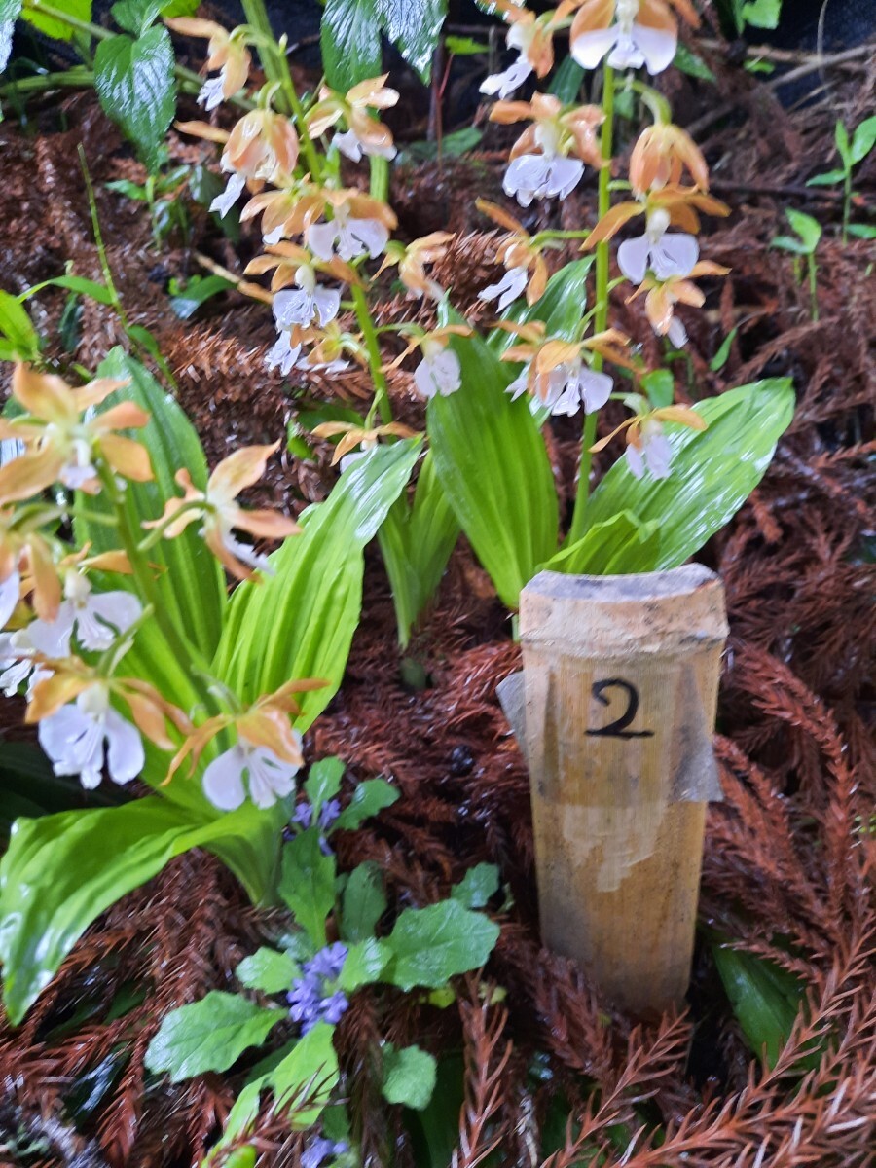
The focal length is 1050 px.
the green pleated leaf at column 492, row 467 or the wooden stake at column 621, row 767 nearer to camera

The wooden stake

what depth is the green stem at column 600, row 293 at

430 millimetres

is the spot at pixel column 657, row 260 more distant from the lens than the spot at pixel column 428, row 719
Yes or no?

No

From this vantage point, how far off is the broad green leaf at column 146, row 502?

421 millimetres

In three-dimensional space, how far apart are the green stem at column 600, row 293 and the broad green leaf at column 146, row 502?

202 millimetres

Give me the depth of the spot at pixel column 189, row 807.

378 millimetres

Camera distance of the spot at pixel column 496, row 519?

477 millimetres

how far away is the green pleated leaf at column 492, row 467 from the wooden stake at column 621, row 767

172 millimetres

